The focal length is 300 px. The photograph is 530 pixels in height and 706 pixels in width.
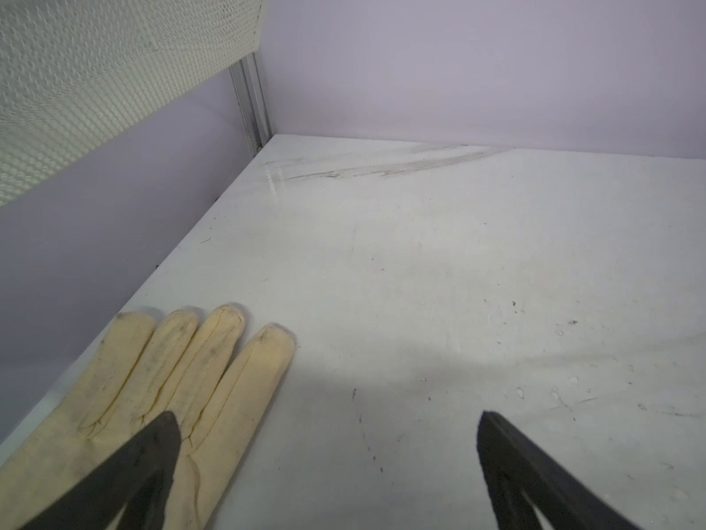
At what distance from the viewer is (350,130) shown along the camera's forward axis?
43.8 centimetres

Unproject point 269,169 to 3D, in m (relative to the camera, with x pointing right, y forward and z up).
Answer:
(-0.108, 0.368, 0.113)

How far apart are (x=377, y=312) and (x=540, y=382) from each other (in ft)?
0.343

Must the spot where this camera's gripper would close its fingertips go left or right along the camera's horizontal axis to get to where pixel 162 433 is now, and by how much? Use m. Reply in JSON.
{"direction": "left", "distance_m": 0.048}

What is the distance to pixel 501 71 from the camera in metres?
0.347

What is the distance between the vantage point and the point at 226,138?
1.224 ft

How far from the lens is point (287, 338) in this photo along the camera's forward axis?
20.1cm

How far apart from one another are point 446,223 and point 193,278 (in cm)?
23.3

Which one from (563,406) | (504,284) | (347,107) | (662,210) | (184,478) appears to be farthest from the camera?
(347,107)

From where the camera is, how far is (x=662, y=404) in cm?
17.5

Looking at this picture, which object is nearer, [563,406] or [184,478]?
[184,478]

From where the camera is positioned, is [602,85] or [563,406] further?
[602,85]

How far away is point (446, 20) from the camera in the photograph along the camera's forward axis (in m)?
0.328

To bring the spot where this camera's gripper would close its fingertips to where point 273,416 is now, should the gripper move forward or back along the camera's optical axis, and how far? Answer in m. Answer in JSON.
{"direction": "forward", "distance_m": 0.082}

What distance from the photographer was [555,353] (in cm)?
19.6

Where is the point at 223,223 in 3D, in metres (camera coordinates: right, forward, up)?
(-0.137, 0.302, 0.040)

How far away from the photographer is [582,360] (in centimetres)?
19.3

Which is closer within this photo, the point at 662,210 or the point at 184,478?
the point at 184,478

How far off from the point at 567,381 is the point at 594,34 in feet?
1.056

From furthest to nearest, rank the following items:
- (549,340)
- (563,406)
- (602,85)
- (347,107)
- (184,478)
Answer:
1. (347,107)
2. (602,85)
3. (549,340)
4. (563,406)
5. (184,478)

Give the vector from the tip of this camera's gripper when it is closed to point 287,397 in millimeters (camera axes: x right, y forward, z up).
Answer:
(-34, 89, -27)

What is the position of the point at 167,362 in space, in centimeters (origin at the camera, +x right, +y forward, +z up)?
(-12.2, 18.7, -6.0)

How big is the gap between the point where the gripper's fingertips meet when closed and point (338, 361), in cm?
10.3

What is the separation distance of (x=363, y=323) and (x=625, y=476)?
0.149 meters

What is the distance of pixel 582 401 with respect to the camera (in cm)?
17.7

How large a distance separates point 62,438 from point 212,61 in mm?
230

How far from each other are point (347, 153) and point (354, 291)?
0.212 metres
